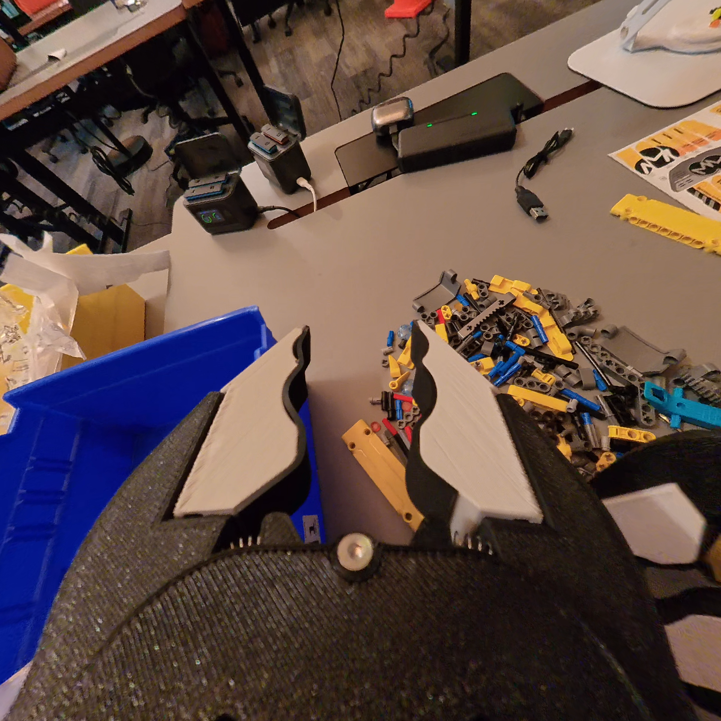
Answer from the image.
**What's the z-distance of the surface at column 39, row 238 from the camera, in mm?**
2072 millimetres

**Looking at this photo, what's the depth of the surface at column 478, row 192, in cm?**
33.0 centimetres

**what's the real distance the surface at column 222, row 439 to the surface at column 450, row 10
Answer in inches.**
128.1 inches

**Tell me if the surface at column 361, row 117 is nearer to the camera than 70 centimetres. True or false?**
true

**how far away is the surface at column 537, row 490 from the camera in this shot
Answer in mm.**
66 millimetres

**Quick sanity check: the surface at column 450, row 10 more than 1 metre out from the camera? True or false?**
true

